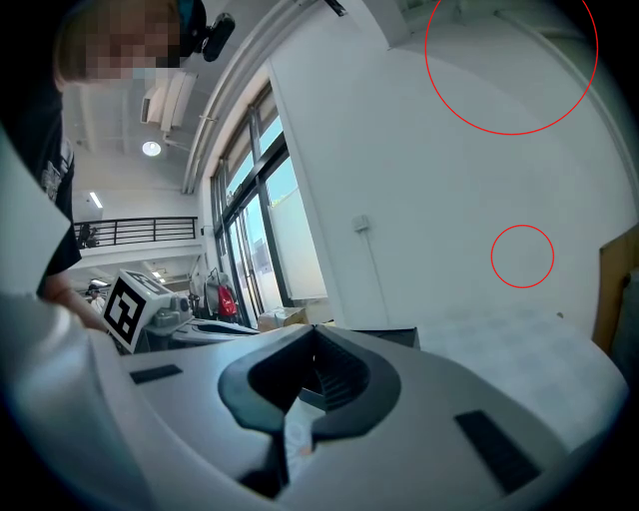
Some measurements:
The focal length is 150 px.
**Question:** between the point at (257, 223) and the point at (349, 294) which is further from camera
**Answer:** the point at (257, 223)

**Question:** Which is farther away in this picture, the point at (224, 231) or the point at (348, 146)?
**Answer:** the point at (224, 231)

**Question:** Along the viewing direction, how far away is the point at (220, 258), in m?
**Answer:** approx. 3.34 m

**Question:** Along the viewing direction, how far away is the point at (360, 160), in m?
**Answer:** approx. 0.79 m

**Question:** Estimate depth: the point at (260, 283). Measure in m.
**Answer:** approx. 2.20 m

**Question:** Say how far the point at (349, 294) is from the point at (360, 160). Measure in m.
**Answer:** approx. 0.82 m

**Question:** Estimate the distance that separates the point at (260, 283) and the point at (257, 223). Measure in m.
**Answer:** approx. 0.92 m

